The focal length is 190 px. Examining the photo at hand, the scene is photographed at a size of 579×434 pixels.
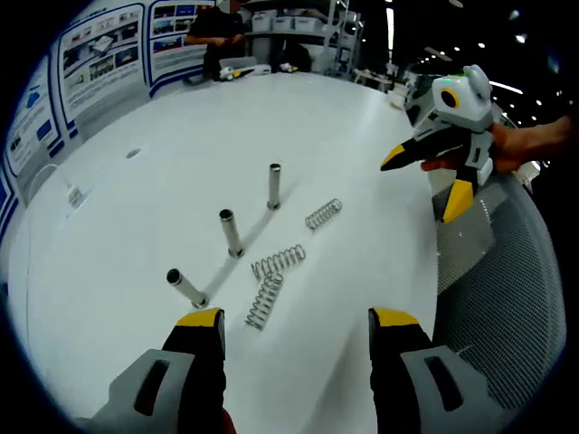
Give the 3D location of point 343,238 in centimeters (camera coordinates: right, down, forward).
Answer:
(5.6, 1.9, 21.1)

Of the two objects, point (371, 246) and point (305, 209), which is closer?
point (371, 246)

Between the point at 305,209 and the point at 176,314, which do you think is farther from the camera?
the point at 305,209

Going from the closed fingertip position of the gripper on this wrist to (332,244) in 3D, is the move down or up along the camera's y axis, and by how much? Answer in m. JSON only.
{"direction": "up", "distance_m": 0.033}

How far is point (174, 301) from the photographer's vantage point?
143mm

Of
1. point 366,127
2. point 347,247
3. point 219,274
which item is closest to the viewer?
point 219,274

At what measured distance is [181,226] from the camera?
0.197m

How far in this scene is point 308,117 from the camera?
445mm

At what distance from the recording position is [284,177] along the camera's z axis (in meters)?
0.269

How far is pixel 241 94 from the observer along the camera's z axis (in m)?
0.583

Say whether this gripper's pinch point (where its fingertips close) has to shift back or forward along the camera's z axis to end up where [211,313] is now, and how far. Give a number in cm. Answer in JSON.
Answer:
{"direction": "back", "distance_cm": 2.3}

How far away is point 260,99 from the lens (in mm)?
533

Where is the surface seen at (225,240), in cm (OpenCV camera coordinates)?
(-7.2, 2.0, 19.3)

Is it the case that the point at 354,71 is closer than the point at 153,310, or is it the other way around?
the point at 153,310

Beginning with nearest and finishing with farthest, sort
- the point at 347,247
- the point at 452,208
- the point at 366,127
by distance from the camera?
the point at 452,208 < the point at 347,247 < the point at 366,127

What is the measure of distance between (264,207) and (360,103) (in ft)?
2.392

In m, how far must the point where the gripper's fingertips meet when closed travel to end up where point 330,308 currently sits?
0.056

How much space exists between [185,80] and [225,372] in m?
1.108

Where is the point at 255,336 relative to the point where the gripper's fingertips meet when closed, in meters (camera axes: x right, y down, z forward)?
(-0.035, 0.037, 0.021)

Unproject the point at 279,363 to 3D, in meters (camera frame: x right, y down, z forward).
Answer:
(-0.012, 0.114, 0.124)

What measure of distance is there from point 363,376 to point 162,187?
337 millimetres

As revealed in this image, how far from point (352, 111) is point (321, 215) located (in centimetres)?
52.4

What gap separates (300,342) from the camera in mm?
137

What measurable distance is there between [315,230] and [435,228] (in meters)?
0.199

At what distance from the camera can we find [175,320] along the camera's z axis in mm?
131

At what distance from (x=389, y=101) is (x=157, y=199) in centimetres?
113.5

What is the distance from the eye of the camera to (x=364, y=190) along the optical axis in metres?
0.272
